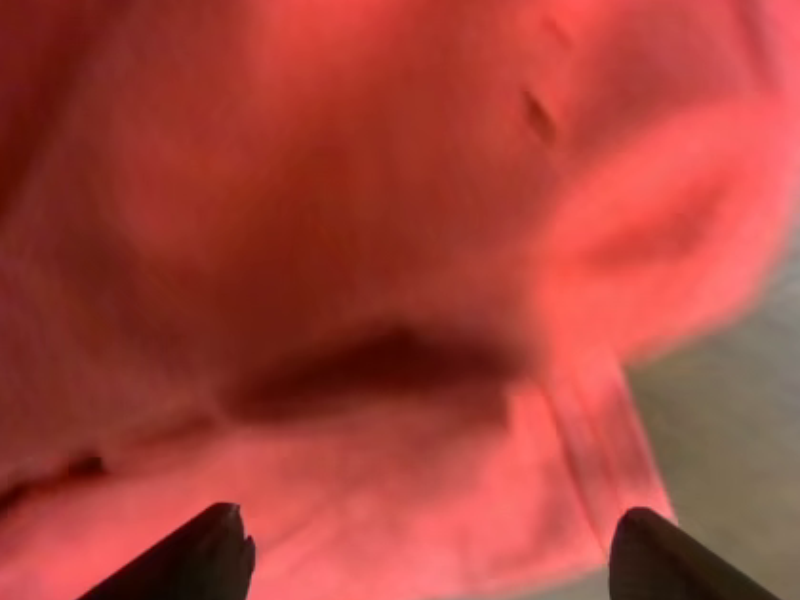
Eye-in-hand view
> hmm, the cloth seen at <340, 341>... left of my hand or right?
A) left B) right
A
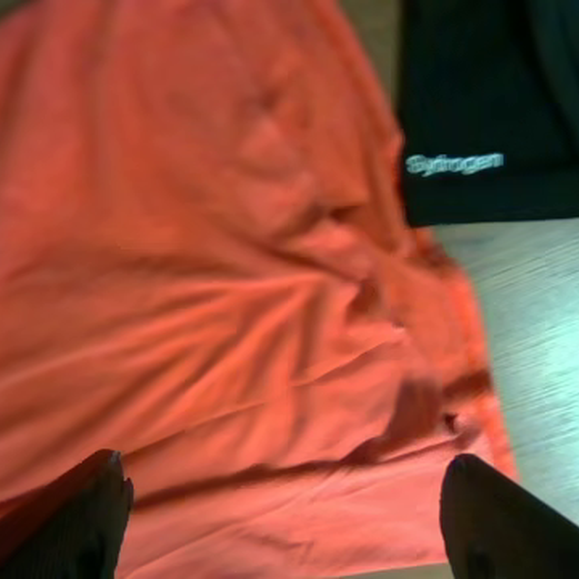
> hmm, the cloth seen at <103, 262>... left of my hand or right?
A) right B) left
B
